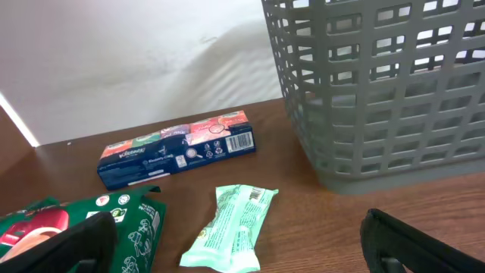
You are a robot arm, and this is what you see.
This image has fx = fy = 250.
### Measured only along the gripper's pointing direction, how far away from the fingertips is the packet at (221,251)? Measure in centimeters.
Approx. 10.2 cm.

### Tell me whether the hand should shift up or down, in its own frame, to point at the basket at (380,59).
It's up.

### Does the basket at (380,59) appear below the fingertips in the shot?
No.

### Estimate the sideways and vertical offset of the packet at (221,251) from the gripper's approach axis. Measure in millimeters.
Shift 21 mm left and 141 mm down.

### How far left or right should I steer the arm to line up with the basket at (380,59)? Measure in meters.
Best guess: 0.115 m right.

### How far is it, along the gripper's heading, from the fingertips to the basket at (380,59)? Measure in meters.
Roughly 0.142 m ahead of the tips.

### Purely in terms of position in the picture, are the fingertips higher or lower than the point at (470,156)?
The fingertips are lower in the picture.

